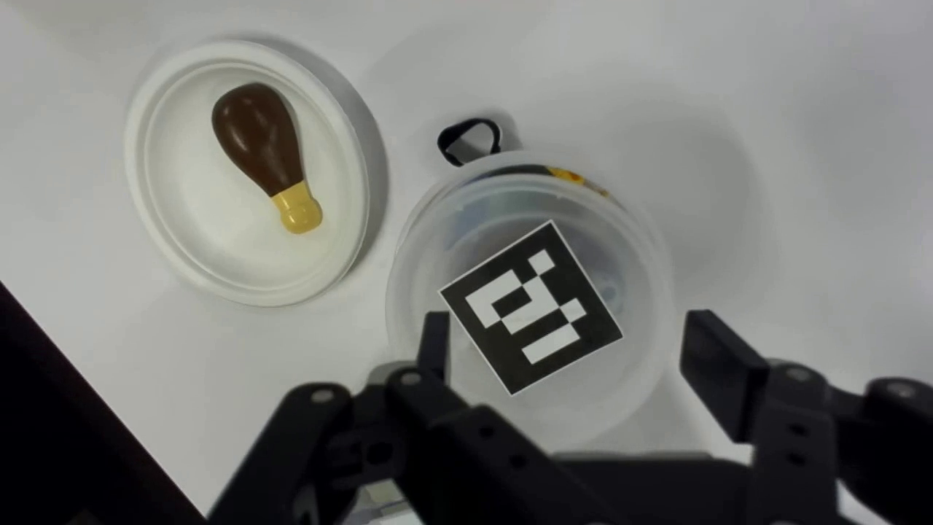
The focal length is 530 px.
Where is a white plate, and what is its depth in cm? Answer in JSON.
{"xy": [267, 267], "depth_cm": 33.1}
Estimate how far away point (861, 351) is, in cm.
28.0
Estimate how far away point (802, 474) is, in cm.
8.2
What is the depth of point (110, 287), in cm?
37.3
